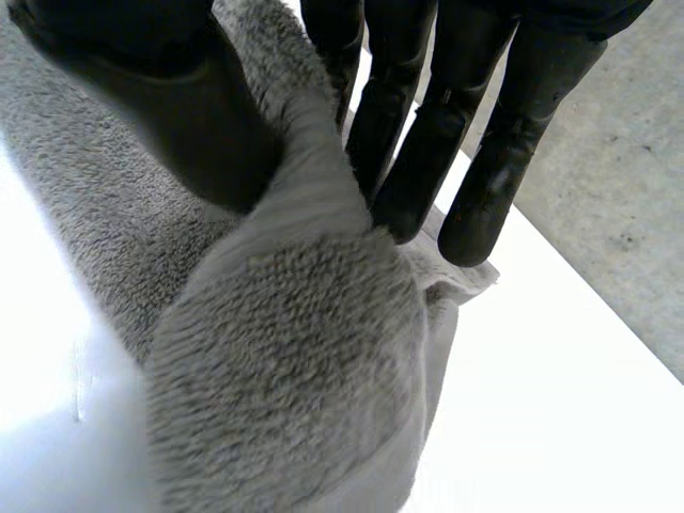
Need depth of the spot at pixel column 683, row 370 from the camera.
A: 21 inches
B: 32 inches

A: 21 inches

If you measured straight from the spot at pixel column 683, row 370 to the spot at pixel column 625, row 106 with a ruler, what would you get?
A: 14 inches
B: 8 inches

A: 14 inches

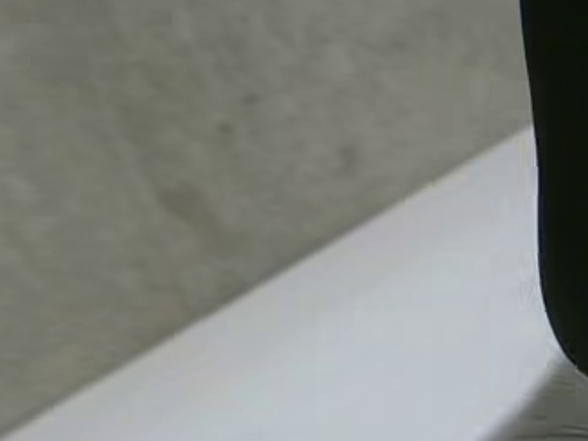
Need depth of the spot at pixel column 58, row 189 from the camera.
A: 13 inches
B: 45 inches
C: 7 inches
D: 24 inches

D: 24 inches

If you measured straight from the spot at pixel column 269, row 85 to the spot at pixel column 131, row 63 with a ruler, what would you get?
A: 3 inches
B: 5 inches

B: 5 inches

